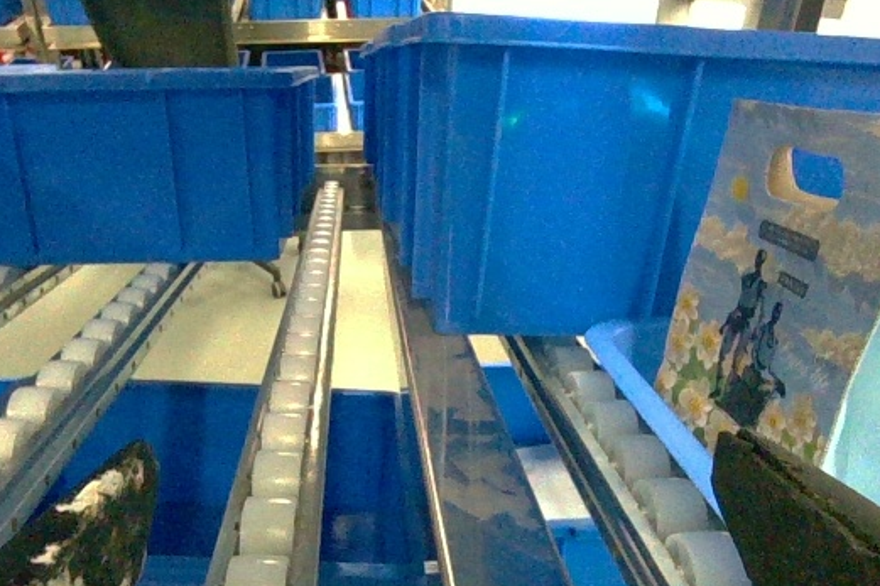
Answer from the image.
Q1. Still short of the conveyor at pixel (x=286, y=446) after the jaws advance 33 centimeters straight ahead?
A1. No.

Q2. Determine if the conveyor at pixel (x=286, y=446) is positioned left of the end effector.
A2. Yes.

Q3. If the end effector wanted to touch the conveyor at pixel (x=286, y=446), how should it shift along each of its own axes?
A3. Left: 5.8 centimeters / down: 16.4 centimeters / forward: 18.5 centimeters.

